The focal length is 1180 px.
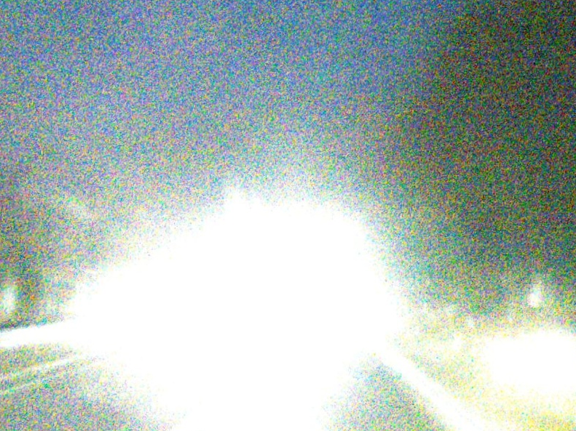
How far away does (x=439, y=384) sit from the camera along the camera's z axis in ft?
64.0

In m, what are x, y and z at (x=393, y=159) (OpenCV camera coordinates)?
(6.09, -3.06, 67.70)

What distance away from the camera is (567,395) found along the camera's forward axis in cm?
1668

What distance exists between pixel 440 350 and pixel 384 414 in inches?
506

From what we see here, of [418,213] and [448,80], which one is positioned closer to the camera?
[448,80]

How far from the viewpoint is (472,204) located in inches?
2084

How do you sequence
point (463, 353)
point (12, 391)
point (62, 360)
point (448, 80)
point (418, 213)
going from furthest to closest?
point (418, 213)
point (448, 80)
point (62, 360)
point (463, 353)
point (12, 391)

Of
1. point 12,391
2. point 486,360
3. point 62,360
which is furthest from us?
point 62,360

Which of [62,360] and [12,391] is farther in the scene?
[62,360]

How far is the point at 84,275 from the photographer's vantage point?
118 feet

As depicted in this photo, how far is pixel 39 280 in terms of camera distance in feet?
98.7

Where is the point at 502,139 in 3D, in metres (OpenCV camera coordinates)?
(7.86, -2.66, 42.85)

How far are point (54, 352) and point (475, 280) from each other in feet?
32.0

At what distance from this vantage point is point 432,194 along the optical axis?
214 feet

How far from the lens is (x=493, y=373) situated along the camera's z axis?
1972 centimetres

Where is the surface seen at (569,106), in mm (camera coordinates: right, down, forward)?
(7774, -2889, 32361)

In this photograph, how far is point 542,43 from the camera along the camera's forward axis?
2939cm

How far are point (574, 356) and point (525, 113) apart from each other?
22329 millimetres

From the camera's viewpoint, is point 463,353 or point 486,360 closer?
point 486,360

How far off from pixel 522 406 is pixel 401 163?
5267 cm

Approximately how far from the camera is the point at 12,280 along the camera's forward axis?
2748cm

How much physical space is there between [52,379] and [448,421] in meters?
9.39

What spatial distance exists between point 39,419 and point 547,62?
20.8m
